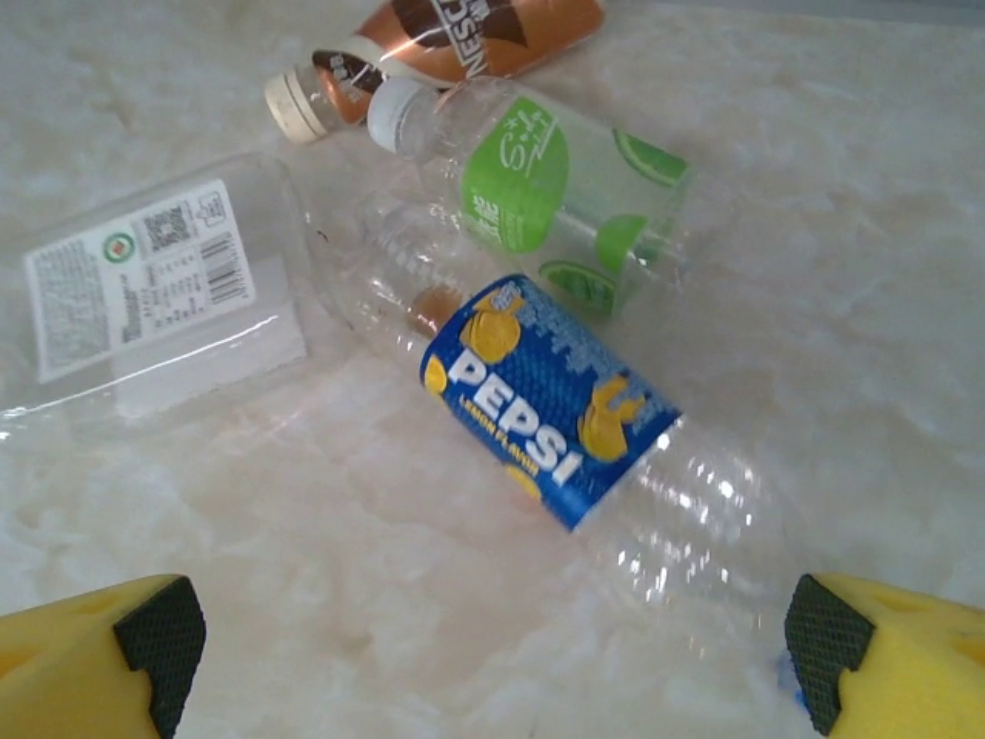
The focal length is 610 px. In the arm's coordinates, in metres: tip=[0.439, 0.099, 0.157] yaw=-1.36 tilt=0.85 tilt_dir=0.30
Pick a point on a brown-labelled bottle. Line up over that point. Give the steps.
Brown-labelled bottle: pixel (447, 39)
Where the gripper would land: (532, 616)
Error right in the picture ~ -0.030 m
Error up in the picture ~ 0.239 m
Picture right, in the arm's axes = (cos(yaw), sin(yaw)) = (cos(-1.36), sin(-1.36)) = (0.209, -0.978)
Picture up, in the arm's axes = (-sin(yaw), cos(yaw)) = (0.978, 0.209)
Move = error right * picture right + error up * picture up = -0.030 * (0.209, -0.978) + 0.239 * (0.978, 0.209) = (0.227, 0.079) m
Goal = tip + move = (0.439, 0.099) + (0.227, 0.079) = (0.666, 0.178) m
Distance to move = sqrt(0.227**2 + 0.079**2) = 0.240 m
Lined up before moving (within 0.02 m)? 0.240 >= 0.02, so no
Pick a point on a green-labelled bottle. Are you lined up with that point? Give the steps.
Green-labelled bottle: pixel (570, 208)
Where the gripper would land: (532, 616)
Error right in the picture ~ 0.019 m
Error up in the picture ~ 0.137 m
Picture right, in the arm's axes = (cos(yaw), sin(yaw)) = (cos(-1.36), sin(-1.36)) = (0.209, -0.978)
Picture up, in the arm's axes = (-sin(yaw), cos(yaw)) = (0.978, 0.209)
Move = error right * picture right + error up * picture up = 0.019 * (0.209, -0.978) + 0.137 * (0.978, 0.209) = (0.138, 0.010) m
Goal = tip + move = (0.439, 0.099) + (0.138, 0.010) = (0.577, 0.109) m
Distance to move = sqrt(0.138**2 + 0.010**2) = 0.138 m
Lined up (within 0.02 m)? 0.138 >= 0.02, so no
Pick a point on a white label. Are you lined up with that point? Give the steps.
White label: pixel (154, 293)
Where the gripper would land: (532, 616)
Error right in the picture ~ -0.139 m
Error up in the picture ~ 0.115 m
Picture right, in the arm's axes = (cos(yaw), sin(yaw)) = (cos(-1.36), sin(-1.36)) = (0.209, -0.978)
Picture up, in the arm's axes = (-sin(yaw), cos(yaw)) = (0.978, 0.209)
Move = error right * picture right + error up * picture up = -0.139 * (0.209, -0.978) + 0.115 * (0.978, 0.209) = (0.083, 0.160) m
Goal = tip + move = (0.439, 0.099) + (0.083, 0.160) = (0.522, 0.259) m
Distance to move = sqrt(0.083**2 + 0.160**2) = 0.180 m
Lined up (within 0.02 m)? 0.180 >= 0.02, so no
